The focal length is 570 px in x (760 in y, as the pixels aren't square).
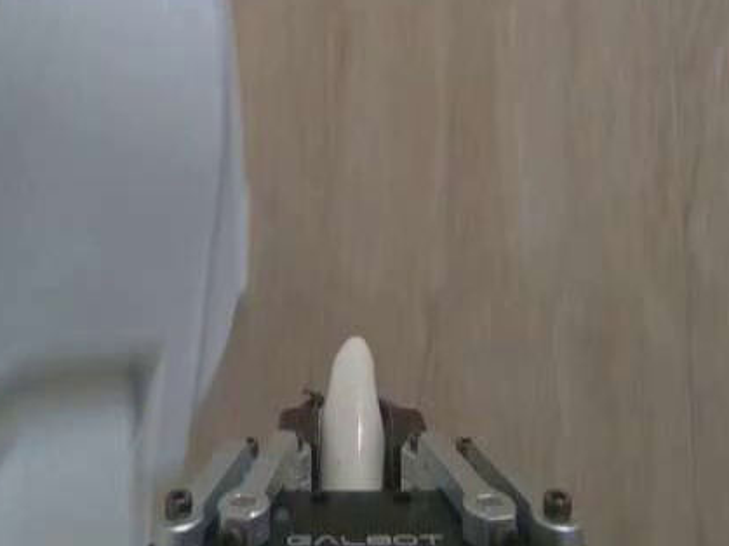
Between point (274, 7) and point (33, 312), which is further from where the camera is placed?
point (274, 7)

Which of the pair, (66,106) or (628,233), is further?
(628,233)

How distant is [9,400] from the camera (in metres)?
0.184

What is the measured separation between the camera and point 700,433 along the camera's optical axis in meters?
0.408

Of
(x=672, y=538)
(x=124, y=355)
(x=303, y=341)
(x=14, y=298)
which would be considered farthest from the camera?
(x=303, y=341)

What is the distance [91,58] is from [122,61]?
0.042ft

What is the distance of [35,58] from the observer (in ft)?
0.558

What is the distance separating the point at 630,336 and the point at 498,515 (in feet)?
1.130

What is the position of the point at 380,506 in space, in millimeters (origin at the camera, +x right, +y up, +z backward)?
(3, -41, -135)

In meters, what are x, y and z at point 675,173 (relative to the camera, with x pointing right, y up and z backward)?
(0.220, 0.054, -0.418)

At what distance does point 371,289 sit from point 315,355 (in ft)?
0.254

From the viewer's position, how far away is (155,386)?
0.757ft

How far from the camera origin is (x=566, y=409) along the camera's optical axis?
44.8cm

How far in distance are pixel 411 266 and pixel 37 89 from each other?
1.215 ft

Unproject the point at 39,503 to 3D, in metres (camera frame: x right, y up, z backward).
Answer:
(-0.118, -0.062, -0.197)

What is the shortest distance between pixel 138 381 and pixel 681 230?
373mm

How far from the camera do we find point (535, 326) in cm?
46.0

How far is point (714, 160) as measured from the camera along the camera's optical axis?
408mm

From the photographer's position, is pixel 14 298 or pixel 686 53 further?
pixel 686 53

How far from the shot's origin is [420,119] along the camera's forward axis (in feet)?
1.672

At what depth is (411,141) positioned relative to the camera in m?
0.513

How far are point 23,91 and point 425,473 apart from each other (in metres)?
0.148

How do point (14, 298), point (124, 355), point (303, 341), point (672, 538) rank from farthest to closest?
1. point (303, 341)
2. point (672, 538)
3. point (124, 355)
4. point (14, 298)
